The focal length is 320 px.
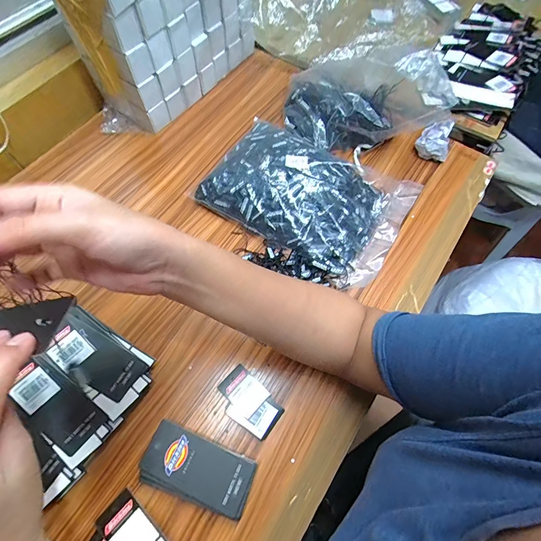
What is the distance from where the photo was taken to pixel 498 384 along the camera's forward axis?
0.198 meters

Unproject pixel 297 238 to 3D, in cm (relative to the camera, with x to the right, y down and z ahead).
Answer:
(3.6, -4.3, 43.8)

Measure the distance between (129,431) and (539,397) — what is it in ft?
1.199

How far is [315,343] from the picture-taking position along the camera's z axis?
30.1 centimetres

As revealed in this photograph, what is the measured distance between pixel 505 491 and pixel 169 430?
0.289m

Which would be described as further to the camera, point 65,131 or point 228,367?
point 65,131

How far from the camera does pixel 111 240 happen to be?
7.48 inches

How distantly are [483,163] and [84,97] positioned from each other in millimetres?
682

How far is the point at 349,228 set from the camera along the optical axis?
0.445 meters

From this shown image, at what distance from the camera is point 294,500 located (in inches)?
13.09

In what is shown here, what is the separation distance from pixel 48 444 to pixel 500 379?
399 millimetres

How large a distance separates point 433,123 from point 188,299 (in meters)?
0.470

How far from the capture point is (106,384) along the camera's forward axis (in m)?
0.351

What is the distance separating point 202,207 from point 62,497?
0.373 m

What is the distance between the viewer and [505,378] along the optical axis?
0.195 metres

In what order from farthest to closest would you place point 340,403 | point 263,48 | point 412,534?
point 263,48
point 340,403
point 412,534

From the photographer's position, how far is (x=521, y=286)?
34.45 inches

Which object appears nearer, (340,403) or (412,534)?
(412,534)

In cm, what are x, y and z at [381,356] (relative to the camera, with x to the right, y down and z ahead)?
(9.7, 7.4, 28.0)

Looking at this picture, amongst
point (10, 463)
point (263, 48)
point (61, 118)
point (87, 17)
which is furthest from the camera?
point (263, 48)

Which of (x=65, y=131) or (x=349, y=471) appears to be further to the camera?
(x=65, y=131)

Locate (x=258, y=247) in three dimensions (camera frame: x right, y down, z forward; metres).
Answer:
(-0.017, -0.033, 0.457)

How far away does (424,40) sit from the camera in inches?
22.82
